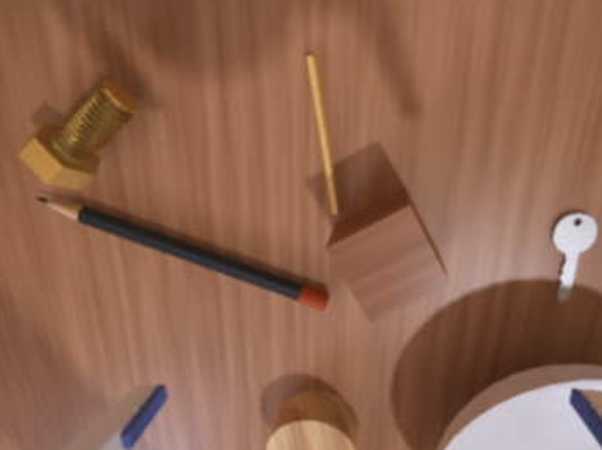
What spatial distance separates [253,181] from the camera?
0.205 meters

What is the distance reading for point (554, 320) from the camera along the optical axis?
19.4cm

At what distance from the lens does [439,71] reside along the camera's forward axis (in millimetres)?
176

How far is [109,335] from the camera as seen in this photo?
24.5 centimetres

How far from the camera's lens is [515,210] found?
184 millimetres

